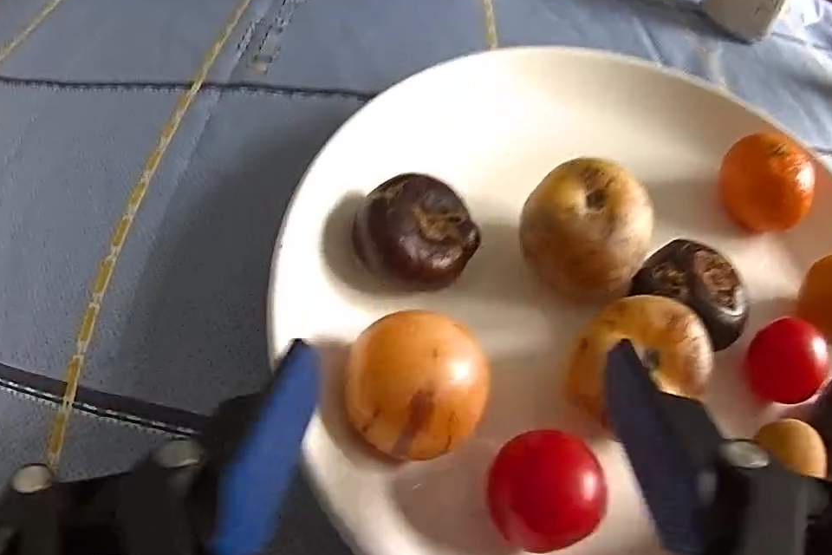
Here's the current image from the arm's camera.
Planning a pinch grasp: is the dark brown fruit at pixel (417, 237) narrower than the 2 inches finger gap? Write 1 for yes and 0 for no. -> 1
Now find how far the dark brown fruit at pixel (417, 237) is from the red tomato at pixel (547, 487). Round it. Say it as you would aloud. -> Three inches
